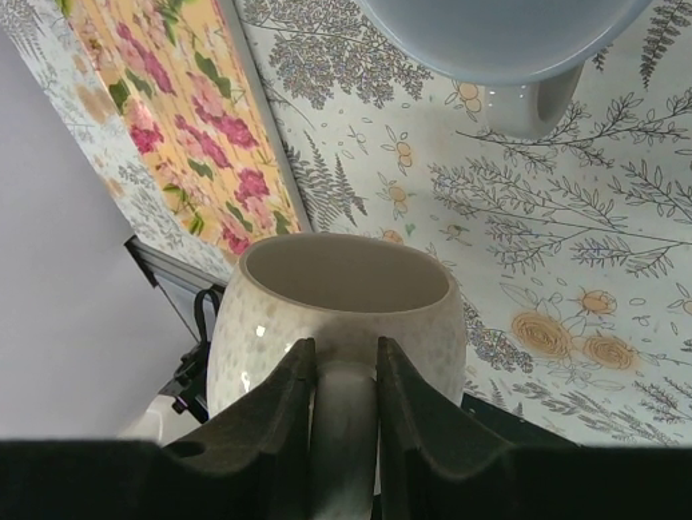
Question: Report the point-to-point distance between the surface at 612,373 and the blue mug at 498,8. (in centimetres) Round it.
Answer: About 25 cm.

Question: Report the point-to-point distance between the surface at 90,227 and the surface at 38,127. (in centimetres) Round it.
Answer: About 15 cm.

Question: Report the point-to-point distance between the surface at 560,205 and the surface at 335,201. (in centimetres) Round it.
Answer: About 17 cm.

Question: Report the point-to-point distance between the surface at 577,292 and the surface at 122,357. (in centimetres) Round it.
Answer: About 76 cm.

Question: Has the blue mug at 498,8 got more than 30 cm of space between it and the camera? Write 1 for yes and 0 for no.
Answer: 0

Question: Depth reading at the surface at 90,227, in centimetres? Round it.
Answer: I'd say 76 cm.

Question: The surface at 612,373 further away than the surface at 560,205? Write 1 for yes and 0 for no.
Answer: 1

Question: What depth does the camera see the surface at 577,292 at, in centimetres? Round it.
Answer: 29 cm, roughly.

